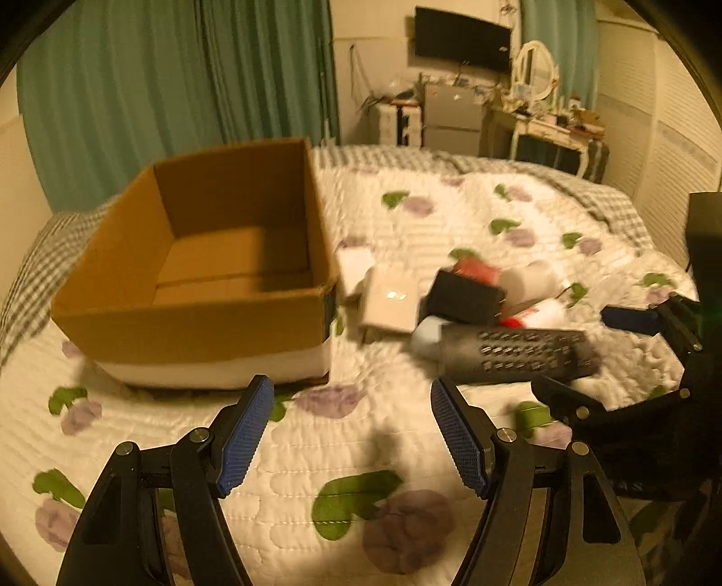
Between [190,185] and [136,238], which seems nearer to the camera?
[136,238]

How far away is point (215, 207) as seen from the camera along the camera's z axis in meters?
0.286

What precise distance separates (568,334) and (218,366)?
261 millimetres

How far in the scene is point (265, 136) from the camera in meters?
1.796

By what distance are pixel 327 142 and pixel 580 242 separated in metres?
2.032

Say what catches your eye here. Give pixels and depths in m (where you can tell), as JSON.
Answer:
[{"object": "small fridge", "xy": [451, 112], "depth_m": 1.314}, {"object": "black remote", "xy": [518, 355], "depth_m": 0.170}, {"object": "dressing table", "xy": [541, 121], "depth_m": 1.198}, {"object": "wall TV", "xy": [460, 38]}]

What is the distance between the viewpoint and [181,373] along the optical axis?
0.148 m

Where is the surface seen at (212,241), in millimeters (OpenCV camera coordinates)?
(-166, -79, 298)

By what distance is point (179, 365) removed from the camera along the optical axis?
142 mm

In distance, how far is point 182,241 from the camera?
0.300 meters

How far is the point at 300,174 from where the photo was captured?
0.275 metres

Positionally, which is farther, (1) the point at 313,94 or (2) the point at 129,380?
(1) the point at 313,94

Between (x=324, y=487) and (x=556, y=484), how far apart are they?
4.37 inches

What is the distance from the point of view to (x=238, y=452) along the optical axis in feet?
0.240

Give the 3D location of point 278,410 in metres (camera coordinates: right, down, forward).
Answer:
(-0.046, 0.066, 0.166)

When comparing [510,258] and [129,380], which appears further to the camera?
[510,258]

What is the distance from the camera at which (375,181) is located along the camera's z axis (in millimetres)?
360

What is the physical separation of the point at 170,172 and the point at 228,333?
0.246 metres
